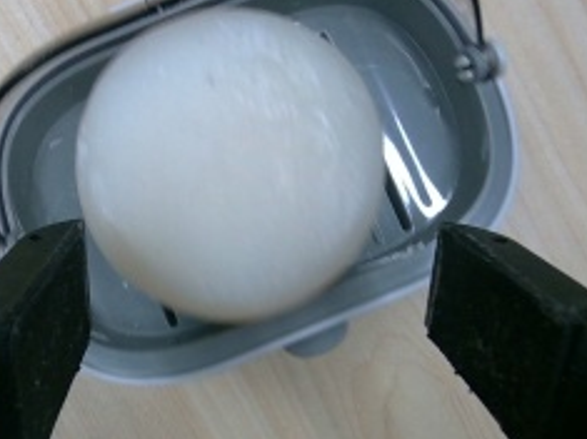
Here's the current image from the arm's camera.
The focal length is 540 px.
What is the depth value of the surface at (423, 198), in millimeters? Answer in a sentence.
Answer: The surface at (423, 198) appears at a camera distance of 174 mm.
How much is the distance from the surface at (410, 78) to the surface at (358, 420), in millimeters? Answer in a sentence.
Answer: The surface at (410, 78) and the surface at (358, 420) sit about 113 mm from each other.
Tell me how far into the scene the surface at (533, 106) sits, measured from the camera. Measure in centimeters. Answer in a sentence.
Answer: Looking through the camera, the surface at (533, 106) is about 19.3 cm away.
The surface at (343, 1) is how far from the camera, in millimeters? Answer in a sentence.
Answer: The camera is separated from the surface at (343, 1) by 156 mm.
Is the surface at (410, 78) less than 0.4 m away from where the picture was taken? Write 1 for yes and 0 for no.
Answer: 1
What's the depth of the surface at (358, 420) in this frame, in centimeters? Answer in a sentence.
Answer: The surface at (358, 420) sits 19.0 cm from the camera.
